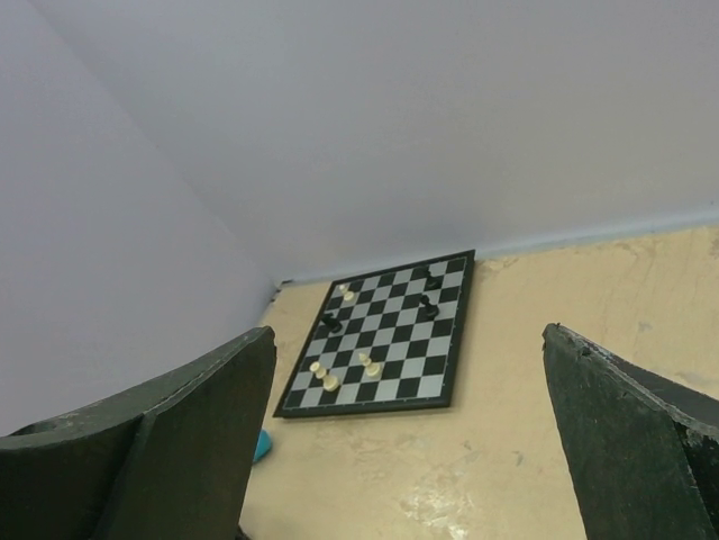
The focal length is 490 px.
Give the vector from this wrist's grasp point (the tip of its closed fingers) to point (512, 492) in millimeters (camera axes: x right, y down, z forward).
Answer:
(159, 222, 382)

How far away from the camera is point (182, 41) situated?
0.814 m

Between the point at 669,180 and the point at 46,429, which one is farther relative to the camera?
the point at 669,180

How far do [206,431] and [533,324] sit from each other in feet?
2.129

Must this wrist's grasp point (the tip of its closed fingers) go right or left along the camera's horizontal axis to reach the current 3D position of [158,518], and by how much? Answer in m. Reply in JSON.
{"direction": "left", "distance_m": 0.047}

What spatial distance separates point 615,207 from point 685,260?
13.6 centimetres

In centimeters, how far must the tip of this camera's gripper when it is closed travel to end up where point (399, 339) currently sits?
64.3

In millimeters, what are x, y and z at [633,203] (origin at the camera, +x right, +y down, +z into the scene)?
(415, -102, 700)

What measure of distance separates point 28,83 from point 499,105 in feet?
2.494

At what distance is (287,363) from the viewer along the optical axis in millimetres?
919

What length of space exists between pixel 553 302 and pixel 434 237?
276mm

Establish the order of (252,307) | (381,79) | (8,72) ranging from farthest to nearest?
(252,307) → (8,72) → (381,79)

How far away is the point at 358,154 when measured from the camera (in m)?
0.837

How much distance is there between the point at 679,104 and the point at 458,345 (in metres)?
0.434

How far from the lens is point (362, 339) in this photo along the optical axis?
83.1 centimetres

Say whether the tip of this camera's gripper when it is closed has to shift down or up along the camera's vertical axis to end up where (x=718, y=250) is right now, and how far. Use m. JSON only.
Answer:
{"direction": "up", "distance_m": 0.055}

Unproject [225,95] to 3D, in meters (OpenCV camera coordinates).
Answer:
(-0.225, -0.296, 0.857)

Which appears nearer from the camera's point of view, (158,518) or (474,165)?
(158,518)

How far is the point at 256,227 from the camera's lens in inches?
42.55

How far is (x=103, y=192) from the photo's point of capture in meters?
0.924

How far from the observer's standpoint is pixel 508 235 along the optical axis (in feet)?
2.739

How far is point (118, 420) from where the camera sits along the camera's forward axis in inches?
3.15

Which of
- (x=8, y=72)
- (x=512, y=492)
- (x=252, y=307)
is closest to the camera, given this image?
(x=512, y=492)

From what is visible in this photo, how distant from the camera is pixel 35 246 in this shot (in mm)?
829

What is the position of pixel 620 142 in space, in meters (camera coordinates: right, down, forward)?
(0.364, -0.178, 0.645)

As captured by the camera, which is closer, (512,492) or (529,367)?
(512,492)

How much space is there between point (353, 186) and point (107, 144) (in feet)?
1.503
